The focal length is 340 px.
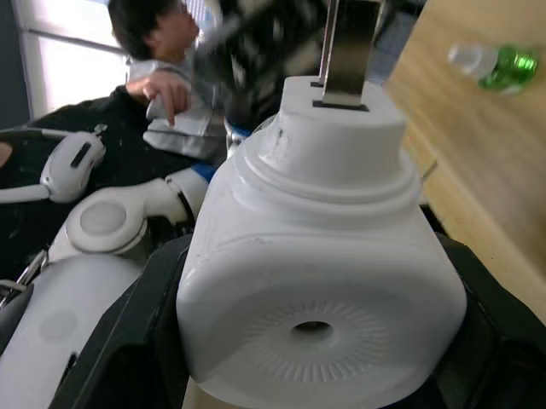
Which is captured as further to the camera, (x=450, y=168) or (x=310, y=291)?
(x=450, y=168)

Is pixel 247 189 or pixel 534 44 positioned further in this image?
pixel 534 44

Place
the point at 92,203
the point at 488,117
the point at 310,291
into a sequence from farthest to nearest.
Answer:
the point at 488,117 > the point at 92,203 > the point at 310,291

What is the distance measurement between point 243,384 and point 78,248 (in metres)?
0.251

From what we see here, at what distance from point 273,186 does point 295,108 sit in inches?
0.56

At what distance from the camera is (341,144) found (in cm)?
5.6

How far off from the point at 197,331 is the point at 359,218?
1.48 inches

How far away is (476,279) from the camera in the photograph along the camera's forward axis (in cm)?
6.8

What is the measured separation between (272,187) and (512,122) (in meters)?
0.391

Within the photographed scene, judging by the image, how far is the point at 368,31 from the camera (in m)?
0.059

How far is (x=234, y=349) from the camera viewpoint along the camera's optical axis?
0.070 m

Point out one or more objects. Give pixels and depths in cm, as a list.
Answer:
- white mosquito repellent heater (316, 256): 5.7 cm
- seated person (162, 60): 94.6 cm

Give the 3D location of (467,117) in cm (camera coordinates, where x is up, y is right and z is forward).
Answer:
(10.8, 24.5, 41.2)

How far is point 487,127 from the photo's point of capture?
377mm

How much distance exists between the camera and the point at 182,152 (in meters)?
0.929

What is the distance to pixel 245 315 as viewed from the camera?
63 mm

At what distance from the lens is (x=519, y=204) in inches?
12.70

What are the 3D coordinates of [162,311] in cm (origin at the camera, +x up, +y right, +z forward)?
(-2.1, -2.1, 6.3)
